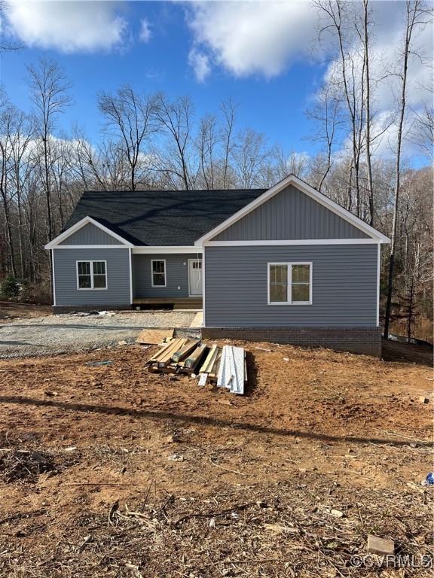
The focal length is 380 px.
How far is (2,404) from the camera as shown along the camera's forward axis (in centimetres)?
646

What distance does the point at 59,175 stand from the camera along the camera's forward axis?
4038cm

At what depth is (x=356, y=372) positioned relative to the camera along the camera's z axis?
10039 mm

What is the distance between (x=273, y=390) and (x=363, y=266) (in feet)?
20.9

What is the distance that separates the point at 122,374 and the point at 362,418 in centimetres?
507

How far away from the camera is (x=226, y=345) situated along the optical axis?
11.4 meters

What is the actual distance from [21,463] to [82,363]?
541 centimetres

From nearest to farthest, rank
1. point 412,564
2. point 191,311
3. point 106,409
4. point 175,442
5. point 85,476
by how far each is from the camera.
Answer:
point 412,564 < point 85,476 < point 175,442 < point 106,409 < point 191,311

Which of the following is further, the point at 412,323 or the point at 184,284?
the point at 412,323

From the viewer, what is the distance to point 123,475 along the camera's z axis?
4.16 meters

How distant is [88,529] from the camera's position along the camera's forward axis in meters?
3.12

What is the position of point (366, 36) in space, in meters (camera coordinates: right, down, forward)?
(7.52, -12.71, 18.88)

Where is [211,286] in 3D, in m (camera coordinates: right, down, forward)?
(-0.19, -0.09, 12.72)

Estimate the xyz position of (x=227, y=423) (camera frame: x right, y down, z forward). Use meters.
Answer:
(0.17, 2.15, 6.01)

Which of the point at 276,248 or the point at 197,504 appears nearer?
the point at 197,504

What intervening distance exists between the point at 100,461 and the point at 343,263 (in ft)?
33.1

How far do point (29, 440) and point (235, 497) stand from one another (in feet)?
9.84

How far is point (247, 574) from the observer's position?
263 centimetres

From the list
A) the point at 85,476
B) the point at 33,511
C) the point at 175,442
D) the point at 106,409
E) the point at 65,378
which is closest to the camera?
the point at 33,511

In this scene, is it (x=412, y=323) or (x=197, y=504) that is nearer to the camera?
(x=197, y=504)

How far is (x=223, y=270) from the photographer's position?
12.7m

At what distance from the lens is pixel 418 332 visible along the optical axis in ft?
77.0

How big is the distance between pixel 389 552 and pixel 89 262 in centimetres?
1786
